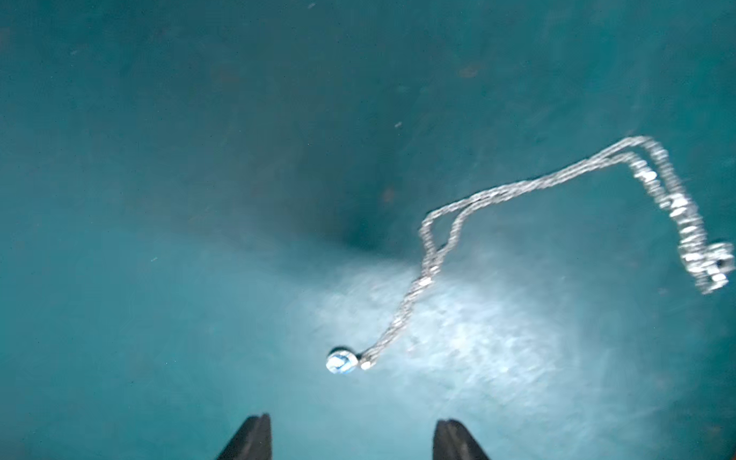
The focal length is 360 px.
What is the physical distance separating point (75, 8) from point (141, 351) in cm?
12.5

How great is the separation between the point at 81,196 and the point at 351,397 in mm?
133

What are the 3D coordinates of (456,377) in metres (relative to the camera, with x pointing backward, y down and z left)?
(-0.150, 0.057, -0.036)

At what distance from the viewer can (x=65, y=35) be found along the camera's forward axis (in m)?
0.123

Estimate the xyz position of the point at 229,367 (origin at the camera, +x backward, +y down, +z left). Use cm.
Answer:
(-15.3, 5.6, 6.0)

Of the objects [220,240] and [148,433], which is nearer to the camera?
[220,240]

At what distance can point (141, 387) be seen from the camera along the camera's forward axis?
0.158 m

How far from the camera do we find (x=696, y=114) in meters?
0.122

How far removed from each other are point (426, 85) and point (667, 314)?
12.1cm

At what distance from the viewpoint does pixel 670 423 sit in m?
0.151

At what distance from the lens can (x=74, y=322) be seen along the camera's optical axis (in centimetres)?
15.1

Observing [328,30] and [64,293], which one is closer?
[328,30]

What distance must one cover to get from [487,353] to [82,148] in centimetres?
17.3

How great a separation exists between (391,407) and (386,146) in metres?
0.103

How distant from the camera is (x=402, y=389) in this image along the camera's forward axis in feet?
0.501

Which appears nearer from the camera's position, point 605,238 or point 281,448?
point 605,238

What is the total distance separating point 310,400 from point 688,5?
18.6cm

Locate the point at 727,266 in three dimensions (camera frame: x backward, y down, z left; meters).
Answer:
(-0.134, 0.012, -0.129)

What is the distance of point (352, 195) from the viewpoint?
133 mm

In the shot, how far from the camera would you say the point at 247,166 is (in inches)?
5.18

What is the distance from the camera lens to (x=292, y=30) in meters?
0.120
